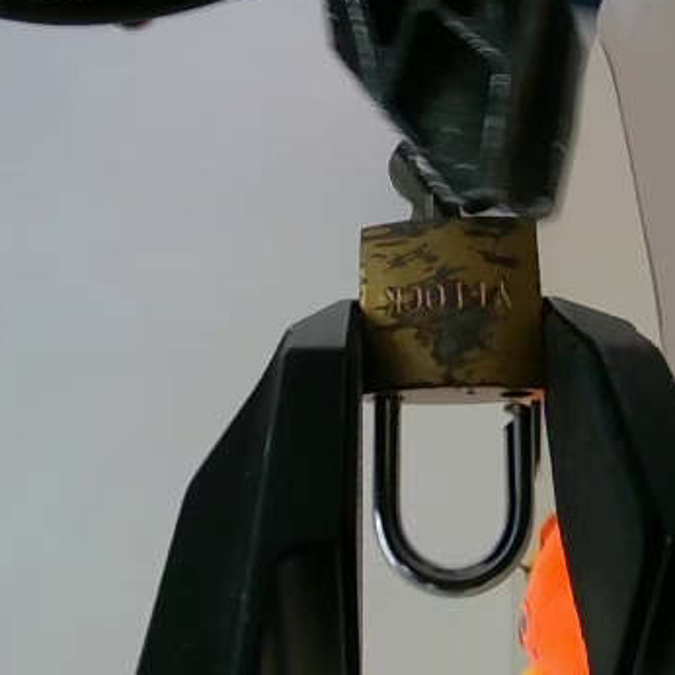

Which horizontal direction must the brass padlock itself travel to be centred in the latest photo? left
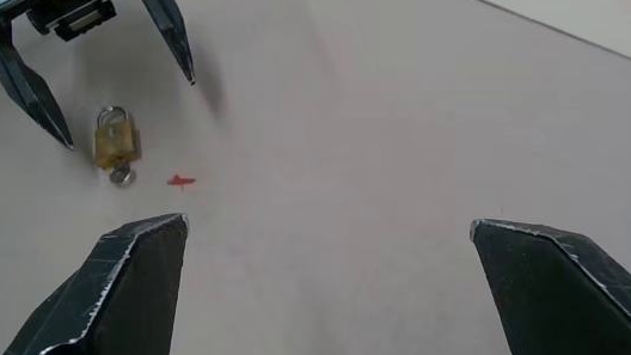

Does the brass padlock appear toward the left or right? left
